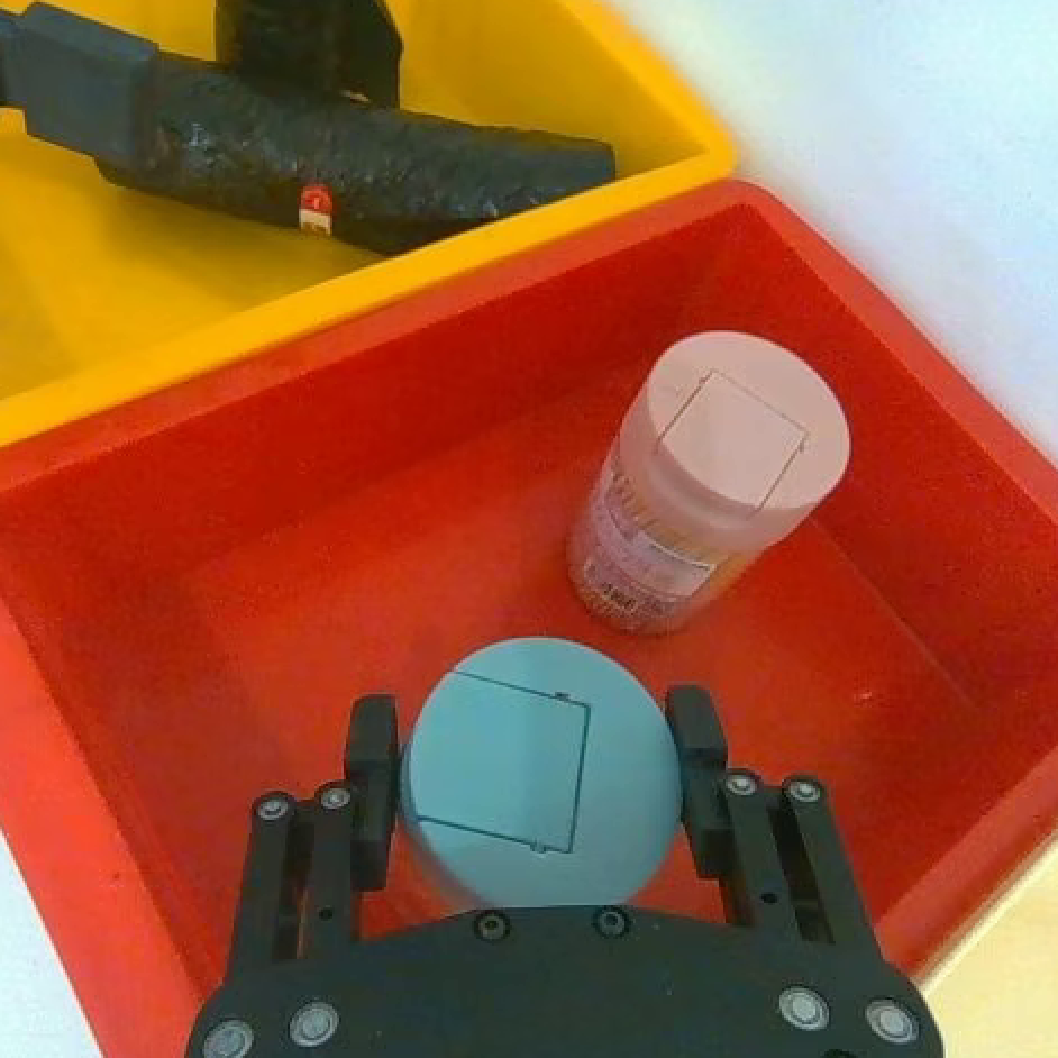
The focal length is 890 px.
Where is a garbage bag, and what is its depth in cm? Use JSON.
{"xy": [362, 156], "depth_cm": 27.9}
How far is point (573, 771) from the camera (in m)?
0.152
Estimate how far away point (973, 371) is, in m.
0.252
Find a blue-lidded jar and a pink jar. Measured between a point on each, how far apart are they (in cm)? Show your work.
Blue-lidded jar: pixel (529, 764), depth ~ 15.3 cm
Pink jar: pixel (704, 484), depth ~ 19.1 cm
Gap across the image ~ 6.4 cm
Depth gap = 19.1 - 15.3 = 3.8 cm
Distance = sqrt(gap across the image**2 + depth gap**2) = sqrt(6.4**2 + 3.8**2) = 7.4 cm
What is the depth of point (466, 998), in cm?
9.6
